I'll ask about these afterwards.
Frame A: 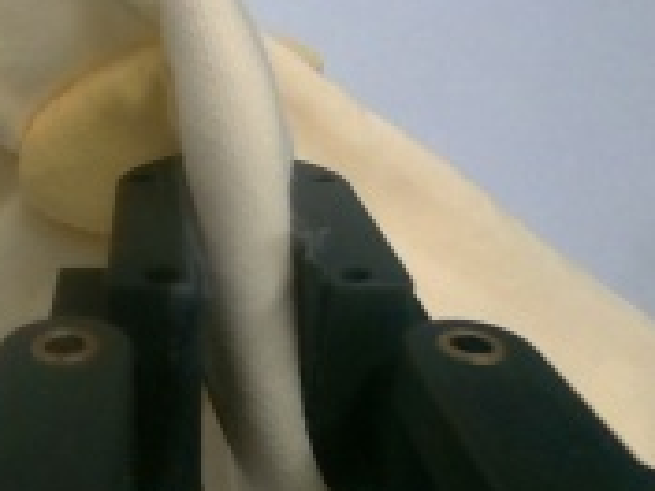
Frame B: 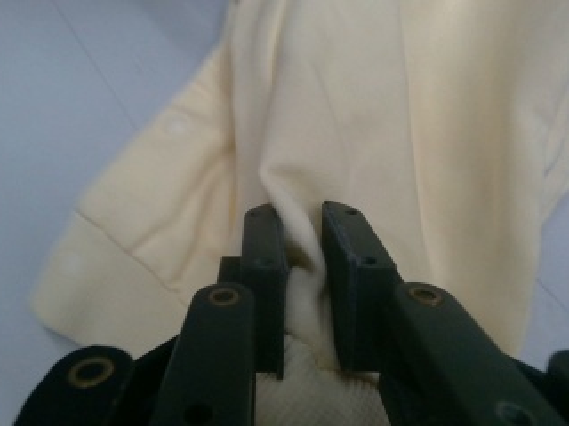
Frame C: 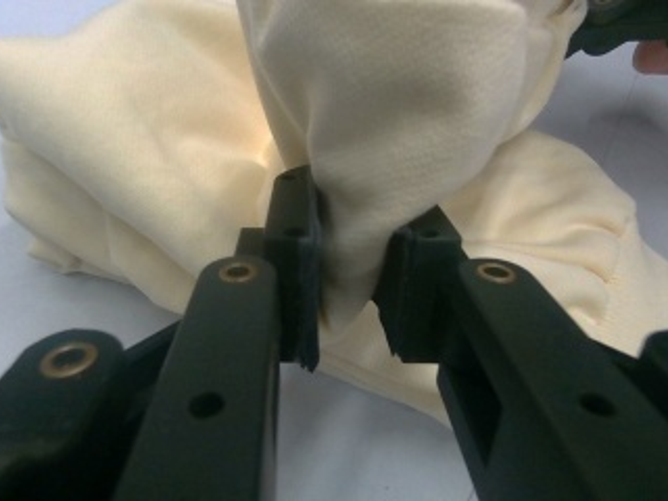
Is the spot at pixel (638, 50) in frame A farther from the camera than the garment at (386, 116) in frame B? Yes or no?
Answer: yes
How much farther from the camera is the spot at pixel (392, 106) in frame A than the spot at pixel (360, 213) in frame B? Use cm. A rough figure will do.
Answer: 16
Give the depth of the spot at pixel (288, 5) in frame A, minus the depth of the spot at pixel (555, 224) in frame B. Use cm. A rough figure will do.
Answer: 10
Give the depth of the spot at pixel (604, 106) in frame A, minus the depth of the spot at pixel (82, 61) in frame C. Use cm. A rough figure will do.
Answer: 21
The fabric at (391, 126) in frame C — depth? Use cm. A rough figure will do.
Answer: 8
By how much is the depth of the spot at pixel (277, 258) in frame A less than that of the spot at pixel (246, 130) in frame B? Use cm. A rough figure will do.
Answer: 4
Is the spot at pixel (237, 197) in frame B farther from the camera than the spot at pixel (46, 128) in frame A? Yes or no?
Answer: yes
